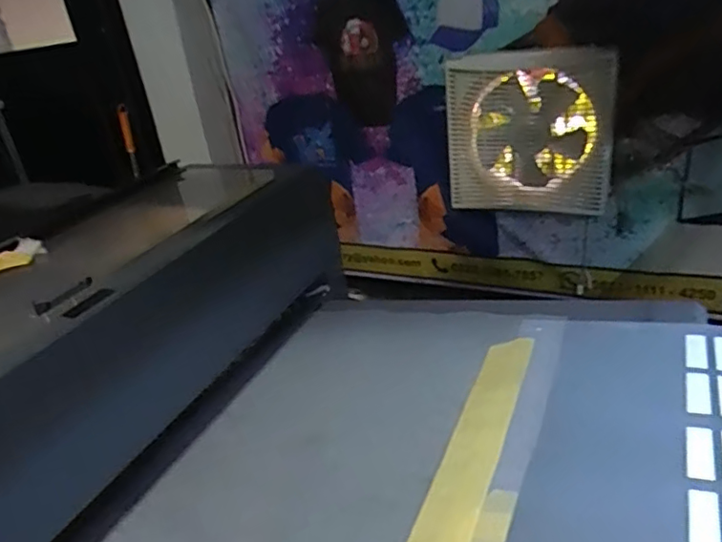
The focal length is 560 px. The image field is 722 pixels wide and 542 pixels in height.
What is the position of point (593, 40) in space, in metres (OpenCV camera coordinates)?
(0.488, -0.484, 1.183)

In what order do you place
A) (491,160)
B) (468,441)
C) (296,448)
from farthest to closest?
1. (491,160)
2. (296,448)
3. (468,441)

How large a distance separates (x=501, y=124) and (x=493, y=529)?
1099 millimetres

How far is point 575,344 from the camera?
60.0 cm

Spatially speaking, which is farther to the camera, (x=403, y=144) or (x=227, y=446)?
(x=403, y=144)

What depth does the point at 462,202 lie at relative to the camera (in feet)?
4.667

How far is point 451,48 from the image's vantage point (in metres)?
1.348

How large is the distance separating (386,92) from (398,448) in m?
1.179

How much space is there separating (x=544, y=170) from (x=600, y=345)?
2.765ft

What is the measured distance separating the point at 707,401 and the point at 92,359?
1.822ft

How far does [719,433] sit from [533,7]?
3.438ft

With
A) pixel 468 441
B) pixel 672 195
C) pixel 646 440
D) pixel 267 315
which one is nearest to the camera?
pixel 646 440

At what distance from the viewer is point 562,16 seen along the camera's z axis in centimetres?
119.6

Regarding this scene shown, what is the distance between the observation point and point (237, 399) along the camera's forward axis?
2.210 ft

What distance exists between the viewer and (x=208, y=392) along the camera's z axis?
26.78 inches

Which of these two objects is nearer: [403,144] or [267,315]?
[267,315]

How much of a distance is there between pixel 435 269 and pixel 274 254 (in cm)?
90.5

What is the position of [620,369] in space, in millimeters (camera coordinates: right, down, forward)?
(251, 96, 545)

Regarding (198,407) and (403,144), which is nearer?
(198,407)

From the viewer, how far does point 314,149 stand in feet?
5.153

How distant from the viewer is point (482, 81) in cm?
129.4

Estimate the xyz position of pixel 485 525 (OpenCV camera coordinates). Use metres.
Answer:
(0.095, 0.194, 0.429)

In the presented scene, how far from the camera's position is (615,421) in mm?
485
